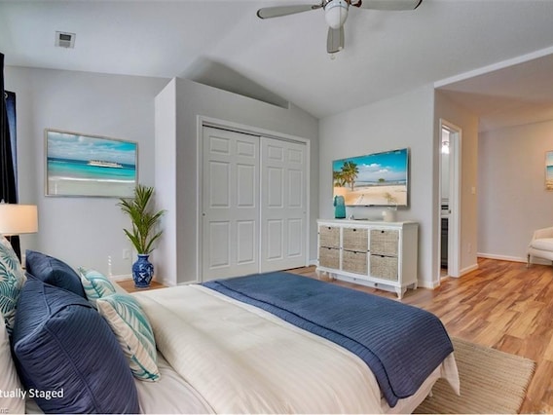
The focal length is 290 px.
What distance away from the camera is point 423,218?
3.69 m

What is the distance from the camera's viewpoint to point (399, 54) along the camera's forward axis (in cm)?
318

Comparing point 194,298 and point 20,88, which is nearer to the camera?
point 194,298

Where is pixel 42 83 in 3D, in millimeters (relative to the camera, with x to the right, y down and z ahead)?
(-2612, -1389, 3389)

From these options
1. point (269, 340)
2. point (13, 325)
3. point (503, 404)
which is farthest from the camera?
point (503, 404)

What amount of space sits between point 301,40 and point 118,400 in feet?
11.4

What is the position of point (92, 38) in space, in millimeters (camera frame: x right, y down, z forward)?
(-1752, -1618, 2884)

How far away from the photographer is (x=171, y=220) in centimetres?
361

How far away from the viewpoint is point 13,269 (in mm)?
1073

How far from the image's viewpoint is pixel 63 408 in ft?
2.27

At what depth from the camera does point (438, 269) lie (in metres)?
3.69

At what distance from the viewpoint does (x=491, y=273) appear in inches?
170

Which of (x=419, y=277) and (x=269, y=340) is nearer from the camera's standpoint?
(x=269, y=340)

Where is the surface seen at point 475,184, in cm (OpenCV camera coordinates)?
(318, -37, 459)

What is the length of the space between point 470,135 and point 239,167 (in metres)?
3.57

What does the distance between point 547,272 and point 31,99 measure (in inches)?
283

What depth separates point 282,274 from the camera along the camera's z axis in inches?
88.8

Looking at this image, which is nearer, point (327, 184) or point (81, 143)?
point (81, 143)

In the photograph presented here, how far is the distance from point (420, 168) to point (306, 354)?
3.34 metres

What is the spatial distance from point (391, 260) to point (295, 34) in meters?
2.74

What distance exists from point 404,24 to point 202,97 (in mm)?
2413

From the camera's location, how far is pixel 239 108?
4.11 metres

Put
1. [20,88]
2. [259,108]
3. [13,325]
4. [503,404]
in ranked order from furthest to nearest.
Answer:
[259,108] > [20,88] > [503,404] > [13,325]
